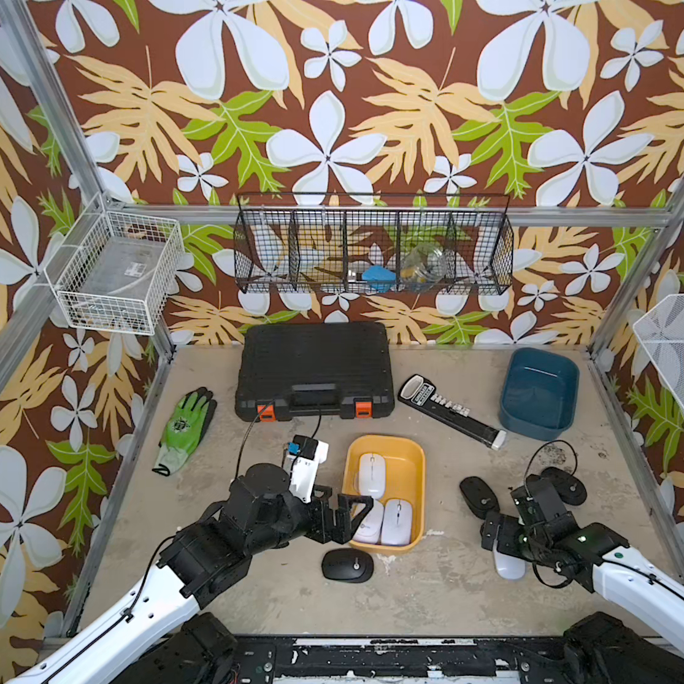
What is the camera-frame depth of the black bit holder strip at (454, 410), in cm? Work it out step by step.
Real span: about 27.2 cm
Opposite edges: (403, 384), (505, 436)
Span in the image = sqrt((505 - 403)^2 + (436 - 384)^2) = 114 px
Focal length: about 450 px
Depth = focal length * real span / span in the image = 450 * 27.2 / 114 = 107.4 cm
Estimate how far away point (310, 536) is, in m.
0.644
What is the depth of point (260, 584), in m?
0.848
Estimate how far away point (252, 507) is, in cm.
52.6
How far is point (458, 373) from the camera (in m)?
1.174
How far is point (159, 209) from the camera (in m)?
0.932
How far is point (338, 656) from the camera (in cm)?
77.2
